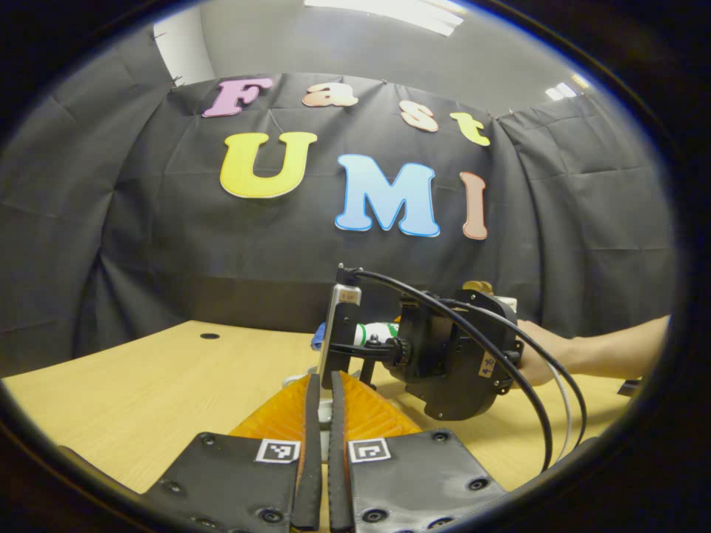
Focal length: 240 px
Measured from the camera, the spot at (198,414) is 0.21 metres away.
The direct distance between the spot at (198,414) and the spot at (152,206) works out to 0.85 metres.
From the viewpoint of this photo, the spot at (152,206) is 0.62 metres away.
The direct distance between the spot at (173,292) and the spot at (122,226) works out to 0.40 metres.
In this image, the depth of the spot at (406,116) is roughly 0.91 metres.
Straight-line distance, the spot at (212,147) to the spot at (212,237): 0.44 metres.
The distance between the lens and the spot at (122,226) is 0.58 metres.
